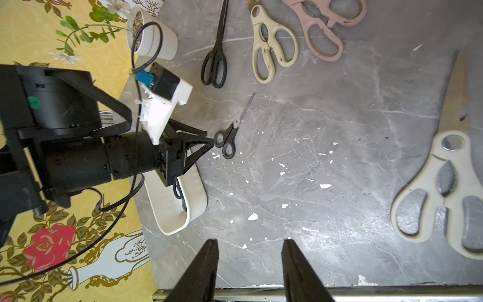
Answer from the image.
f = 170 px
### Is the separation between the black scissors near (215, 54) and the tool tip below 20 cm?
No

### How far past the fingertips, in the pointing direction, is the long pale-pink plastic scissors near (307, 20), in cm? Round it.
25 cm

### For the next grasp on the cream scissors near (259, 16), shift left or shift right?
Right

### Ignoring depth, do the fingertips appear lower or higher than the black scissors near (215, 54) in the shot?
Lower

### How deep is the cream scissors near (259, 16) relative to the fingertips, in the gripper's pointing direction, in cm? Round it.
29 cm

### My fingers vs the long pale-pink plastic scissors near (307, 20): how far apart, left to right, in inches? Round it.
4 in right

